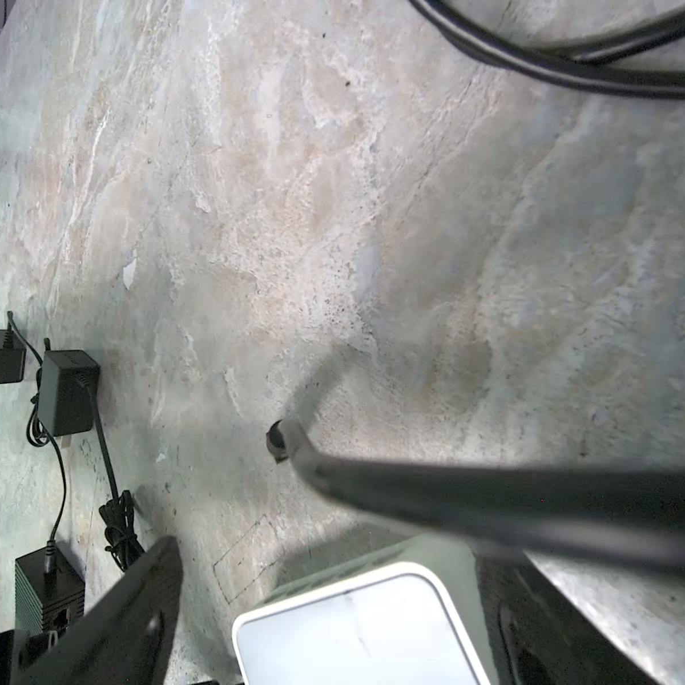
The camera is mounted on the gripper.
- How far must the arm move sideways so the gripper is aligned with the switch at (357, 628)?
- Roughly 1.0 centimetres to the right for the switch at (357, 628).
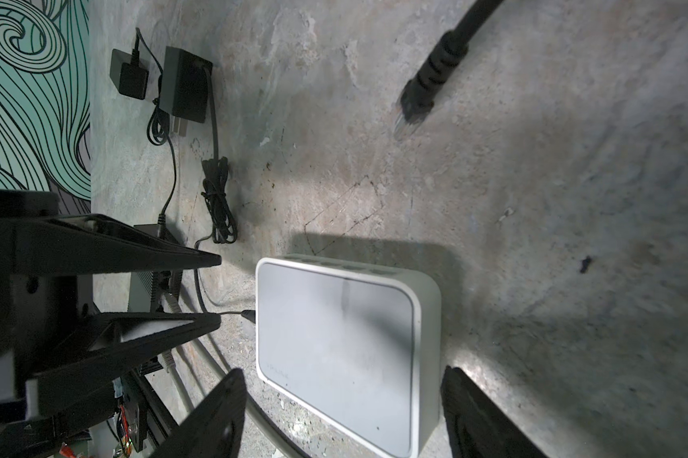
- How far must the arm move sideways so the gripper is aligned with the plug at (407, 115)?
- Roughly 2.7 centimetres to the right for the plug at (407, 115).
